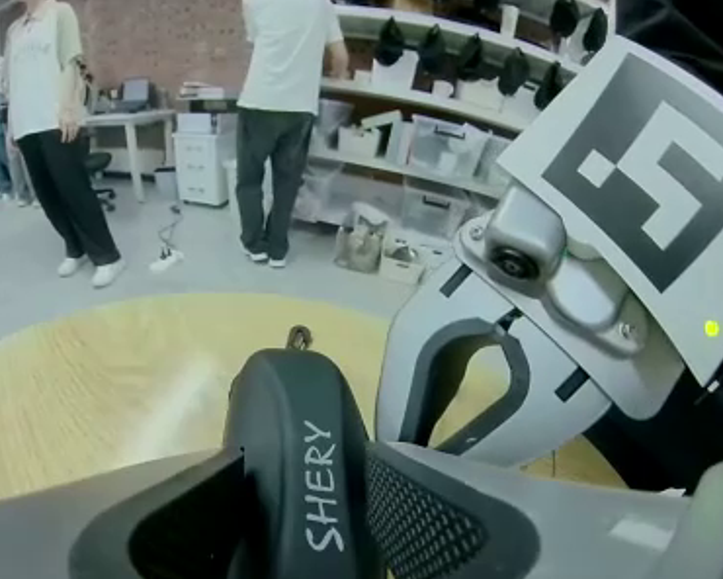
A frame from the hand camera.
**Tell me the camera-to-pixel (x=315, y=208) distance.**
1.86 m.

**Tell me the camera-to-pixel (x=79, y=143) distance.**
0.94 m.

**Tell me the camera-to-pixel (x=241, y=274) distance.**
1.54 m.

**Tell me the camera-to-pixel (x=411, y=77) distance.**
1.53 m.

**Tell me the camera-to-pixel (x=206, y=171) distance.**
2.09 m.

